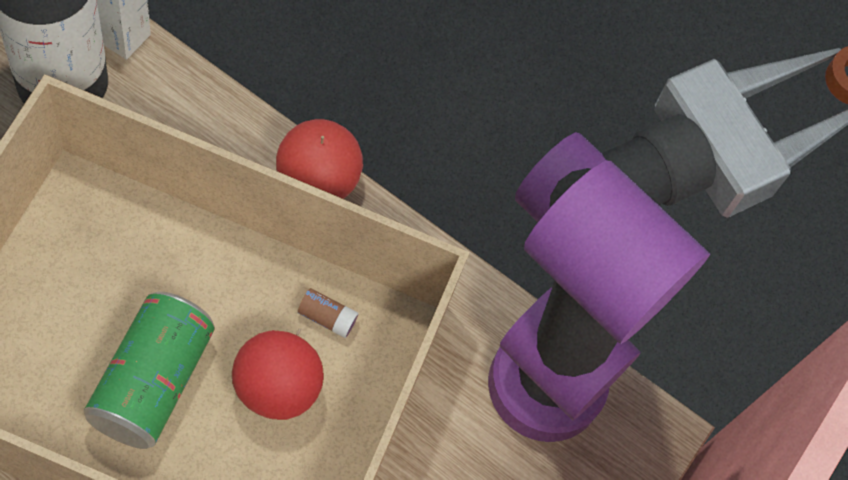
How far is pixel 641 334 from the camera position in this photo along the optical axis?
219.6cm

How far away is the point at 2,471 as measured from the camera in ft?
3.484

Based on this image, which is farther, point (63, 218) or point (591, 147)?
point (63, 218)

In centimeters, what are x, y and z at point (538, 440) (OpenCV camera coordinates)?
(10.3, 18.0, 113.4)

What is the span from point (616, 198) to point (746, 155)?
1.140ft

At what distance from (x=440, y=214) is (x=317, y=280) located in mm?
1081

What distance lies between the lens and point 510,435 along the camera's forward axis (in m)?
1.137

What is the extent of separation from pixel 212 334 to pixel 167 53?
320 millimetres

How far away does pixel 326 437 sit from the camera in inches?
43.71

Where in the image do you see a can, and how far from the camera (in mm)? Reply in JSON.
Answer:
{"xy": [150, 370], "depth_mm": 1047}

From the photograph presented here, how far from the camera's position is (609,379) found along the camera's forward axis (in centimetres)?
102.7

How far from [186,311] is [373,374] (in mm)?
181

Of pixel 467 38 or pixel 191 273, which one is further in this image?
pixel 467 38

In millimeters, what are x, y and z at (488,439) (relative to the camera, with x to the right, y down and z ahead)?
(58, 179, 1133)

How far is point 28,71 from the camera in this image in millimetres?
1145

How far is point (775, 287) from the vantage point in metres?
2.273

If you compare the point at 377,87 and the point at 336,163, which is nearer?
the point at 336,163

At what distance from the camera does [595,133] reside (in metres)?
2.364
